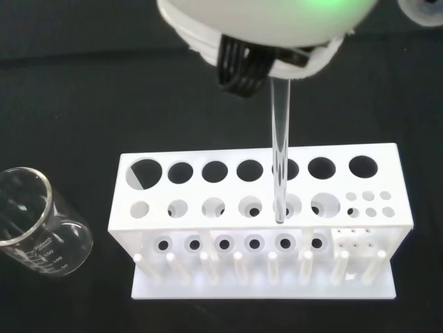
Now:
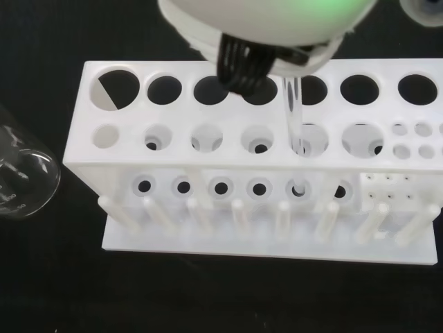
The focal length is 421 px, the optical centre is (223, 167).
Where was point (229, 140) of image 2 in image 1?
[230, 208]
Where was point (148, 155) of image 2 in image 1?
[171, 222]
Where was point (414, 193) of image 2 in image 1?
[374, 242]
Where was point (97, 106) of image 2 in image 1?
[131, 187]
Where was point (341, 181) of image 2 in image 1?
[318, 235]
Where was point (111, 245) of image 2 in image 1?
[139, 295]
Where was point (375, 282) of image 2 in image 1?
[349, 315]
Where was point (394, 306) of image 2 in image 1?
out of view
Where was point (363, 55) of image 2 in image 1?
[330, 134]
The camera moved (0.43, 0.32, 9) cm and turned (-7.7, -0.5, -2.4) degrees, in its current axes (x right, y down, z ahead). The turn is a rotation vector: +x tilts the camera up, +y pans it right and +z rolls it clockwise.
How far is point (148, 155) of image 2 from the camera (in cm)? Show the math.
Match in image 1: (171, 222)
Lens distortion: small
Corrected for the turn = (171, 222) rotated by (7.7, 0.5, 2.4) degrees = (174, 163)
Disparity in x = 174 - 148 = 26 px
Pixels from centre = 174 - 223 = -49 px
Depth = (focal length × move right - pixels from centre × move ahead) / disparity = (421 × 0.43 - (-49) × 9) / 26 = (181.03 - (-441)) / 26 = 622.03 / 26 = 23.9 cm
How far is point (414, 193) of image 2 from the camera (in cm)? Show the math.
Match in image 1: (374, 242)
Lens distortion: small
Corrected for the turn = (374, 242) rotated by (7.7, 0.5, 2.4) degrees = (374, 191)
Disparity in x = 374 - 414 = -40 px
Pixels from centre = 374 - 223 = 151 px
Depth = (focal length × move right - pixels from centre × move ahead) / disparity = (421 × 0.43 - 151 × 9) / (-40) = (181.03 - 1359) / (-40) = -1177.97 / (-40) = 29.4 cm
